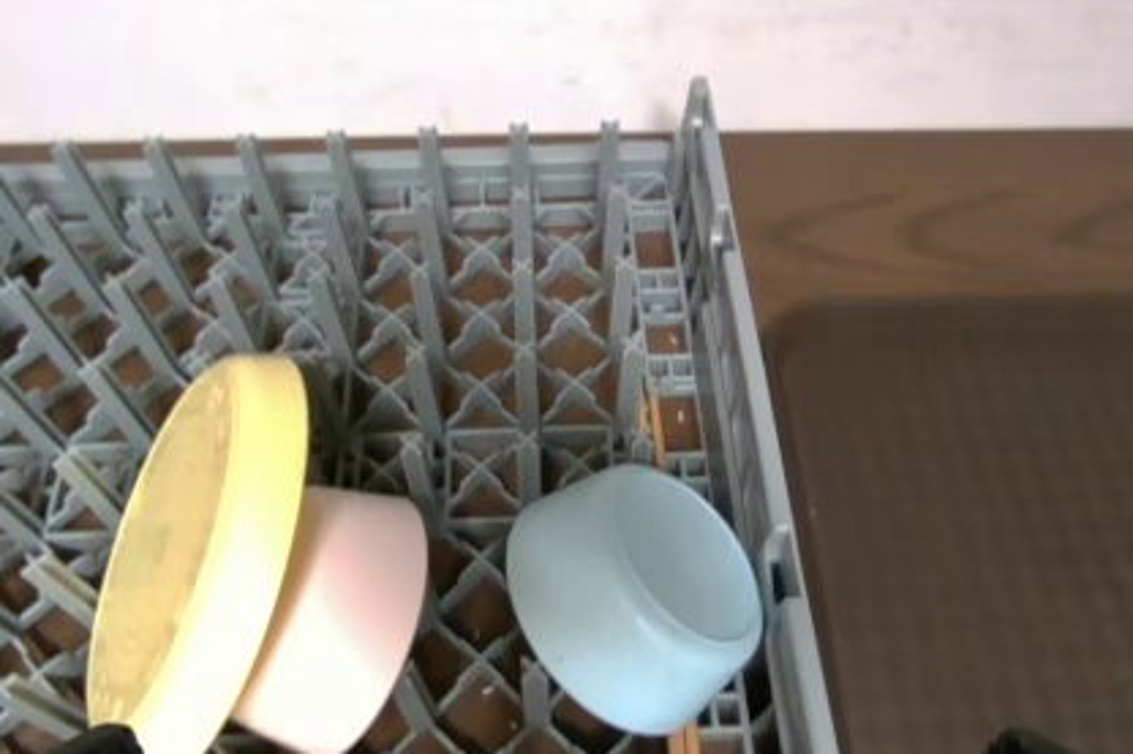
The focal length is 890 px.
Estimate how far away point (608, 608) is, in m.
0.339
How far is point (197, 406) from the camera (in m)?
0.381
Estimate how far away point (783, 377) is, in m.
0.527
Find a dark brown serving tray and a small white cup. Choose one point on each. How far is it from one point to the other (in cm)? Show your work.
Dark brown serving tray: pixel (1074, 518), depth: about 47.9 cm
Small white cup: pixel (633, 583), depth: about 33.9 cm
Difference in the image plane: about 25.5 cm
Depth difference = 47.9 - 33.9 = 14.0 cm
Straight-line distance = sqrt(difference in the image plane^2 + depth difference^2) = sqrt(25.5^2 + 14.0^2) = 29.1 cm
